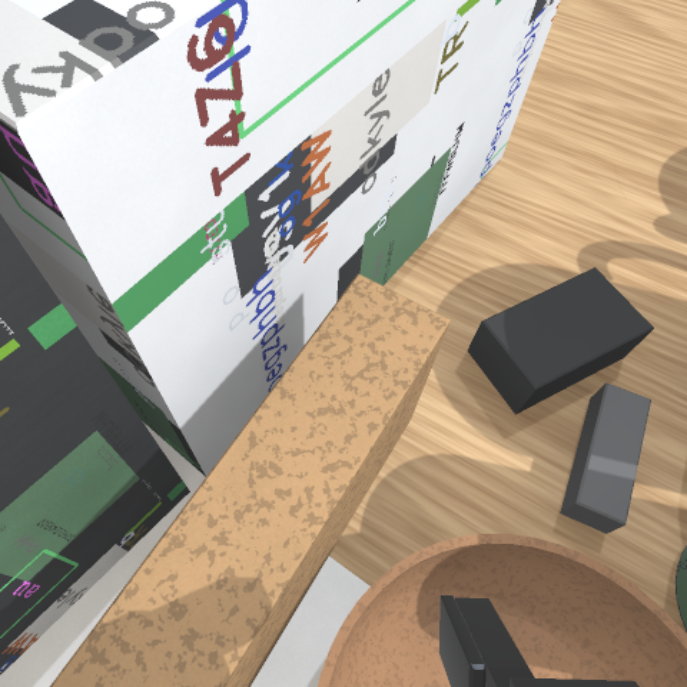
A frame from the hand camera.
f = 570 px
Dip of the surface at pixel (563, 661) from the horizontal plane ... 0 degrees
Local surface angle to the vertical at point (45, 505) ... 0 degrees
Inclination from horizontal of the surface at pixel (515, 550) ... 80 degrees
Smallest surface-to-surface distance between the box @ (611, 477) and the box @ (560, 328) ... 0.8cm
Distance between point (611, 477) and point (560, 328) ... 6.1cm
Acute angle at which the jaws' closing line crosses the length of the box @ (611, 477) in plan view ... 65 degrees
